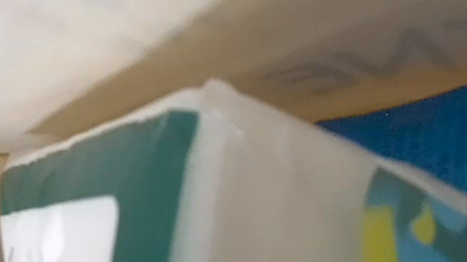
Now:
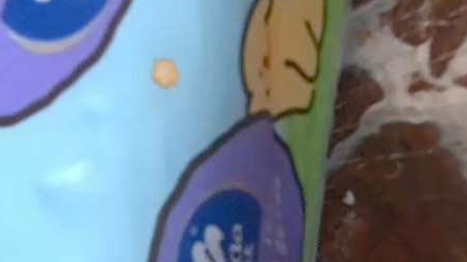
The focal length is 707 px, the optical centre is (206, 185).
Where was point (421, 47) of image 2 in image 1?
out of view
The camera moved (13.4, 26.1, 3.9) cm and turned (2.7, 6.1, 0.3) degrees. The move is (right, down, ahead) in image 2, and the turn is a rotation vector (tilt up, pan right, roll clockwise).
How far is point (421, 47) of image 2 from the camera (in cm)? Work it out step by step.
Same point in image 1: out of view, so can't triangulate
Depth ≈ 12.4 cm
